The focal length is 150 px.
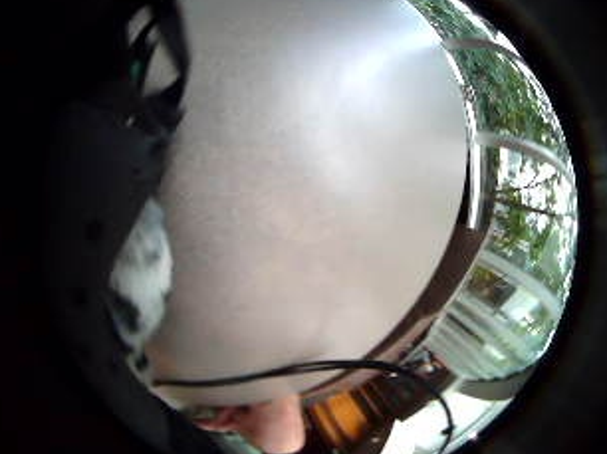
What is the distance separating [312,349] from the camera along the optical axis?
0.375 feet

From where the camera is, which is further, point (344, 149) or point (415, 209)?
point (415, 209)

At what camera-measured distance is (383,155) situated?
69 millimetres

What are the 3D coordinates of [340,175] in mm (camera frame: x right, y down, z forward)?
(16, -23, 64)

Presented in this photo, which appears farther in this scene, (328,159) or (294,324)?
(294,324)

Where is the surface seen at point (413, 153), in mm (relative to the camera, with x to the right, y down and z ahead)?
(69, -45, 72)

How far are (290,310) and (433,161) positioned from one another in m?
0.141

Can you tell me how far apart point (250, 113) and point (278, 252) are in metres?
0.057

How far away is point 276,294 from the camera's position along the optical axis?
2.92 inches

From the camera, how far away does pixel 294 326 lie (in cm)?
8.9

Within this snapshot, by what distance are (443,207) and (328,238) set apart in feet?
0.417

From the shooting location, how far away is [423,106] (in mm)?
62

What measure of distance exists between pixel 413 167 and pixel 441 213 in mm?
74

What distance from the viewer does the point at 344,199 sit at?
0.225 feet

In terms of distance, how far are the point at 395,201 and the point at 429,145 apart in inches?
2.10

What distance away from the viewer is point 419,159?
75 millimetres

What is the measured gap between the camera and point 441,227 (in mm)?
118

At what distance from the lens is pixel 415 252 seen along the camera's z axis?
0.361ft

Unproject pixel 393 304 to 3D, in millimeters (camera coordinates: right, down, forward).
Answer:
(94, 83, 132)
